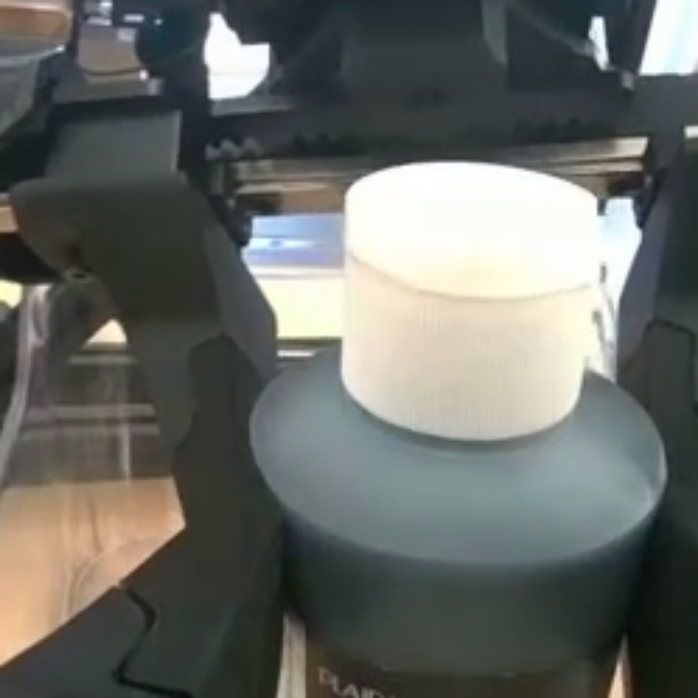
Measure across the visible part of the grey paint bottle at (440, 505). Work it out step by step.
Real span ≈ 3.5 cm
Opposite edges: (284, 505), (657, 505)
Span in pixels = 657 − 284 = 373 px
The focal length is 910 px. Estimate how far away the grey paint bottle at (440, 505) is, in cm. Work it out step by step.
Distance = focal length × real span / span in pixels = 910 × 3.5 / 373 = 8.5 cm
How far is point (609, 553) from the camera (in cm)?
8.3
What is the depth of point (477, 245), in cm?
7.9
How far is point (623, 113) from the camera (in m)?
0.14
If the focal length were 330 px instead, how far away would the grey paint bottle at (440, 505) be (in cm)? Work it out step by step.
Distance = focal length × real span / span in pixels = 330 × 3.5 / 373 = 3.1 cm
